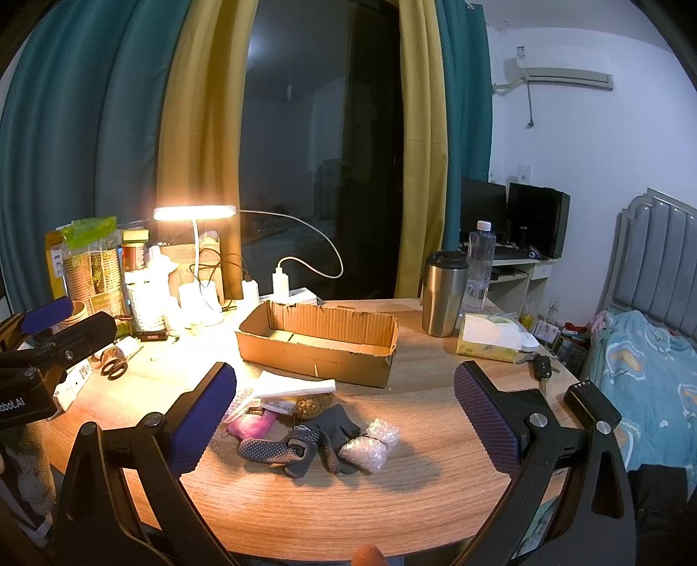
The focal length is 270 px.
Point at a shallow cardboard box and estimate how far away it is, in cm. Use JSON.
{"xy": [364, 345], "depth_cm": 49.9}
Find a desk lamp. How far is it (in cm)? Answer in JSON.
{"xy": [197, 295], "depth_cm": 54.3}
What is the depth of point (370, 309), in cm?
65.5
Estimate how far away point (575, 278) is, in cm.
142.7
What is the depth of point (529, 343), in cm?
42.7
